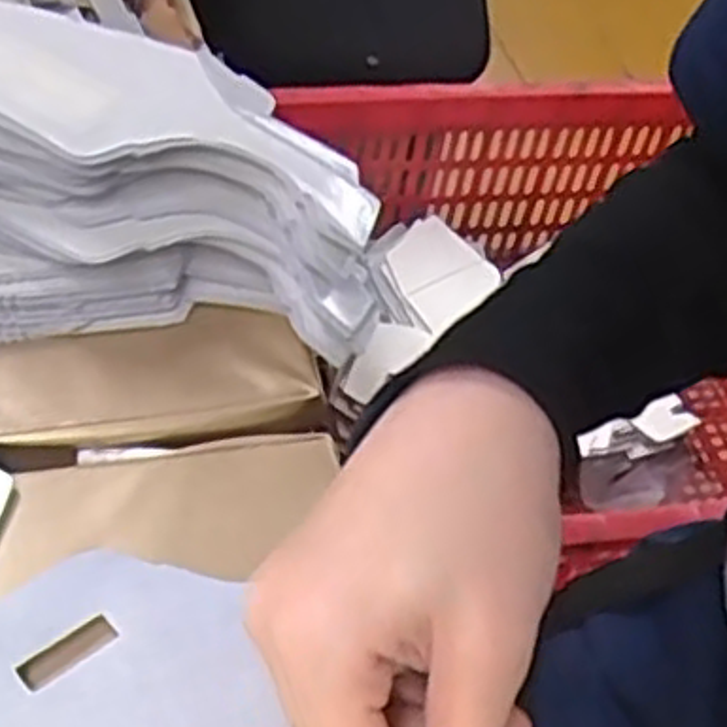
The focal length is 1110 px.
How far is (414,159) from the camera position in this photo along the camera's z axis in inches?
36.62

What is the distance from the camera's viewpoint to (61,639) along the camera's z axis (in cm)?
35.1

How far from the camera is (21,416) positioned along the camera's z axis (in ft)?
1.345

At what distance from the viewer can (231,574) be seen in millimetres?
380

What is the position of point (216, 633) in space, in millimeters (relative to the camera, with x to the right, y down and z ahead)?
(-50, 91, 363)

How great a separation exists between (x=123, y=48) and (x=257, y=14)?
0.752 meters

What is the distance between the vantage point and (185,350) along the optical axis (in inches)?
17.65

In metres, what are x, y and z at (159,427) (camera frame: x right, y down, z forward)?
(-0.079, 0.025, 0.420)

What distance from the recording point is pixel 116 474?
40.7 cm

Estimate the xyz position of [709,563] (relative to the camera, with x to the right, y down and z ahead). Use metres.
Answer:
(0.136, 0.080, 0.452)

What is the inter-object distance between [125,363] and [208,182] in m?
0.079

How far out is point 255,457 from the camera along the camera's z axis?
42.1 centimetres

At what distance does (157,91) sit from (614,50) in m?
1.752

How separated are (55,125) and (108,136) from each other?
20mm

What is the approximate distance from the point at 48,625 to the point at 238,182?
0.192 meters

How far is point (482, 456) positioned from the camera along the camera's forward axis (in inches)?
10.50

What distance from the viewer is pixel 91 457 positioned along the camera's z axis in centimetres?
41.1
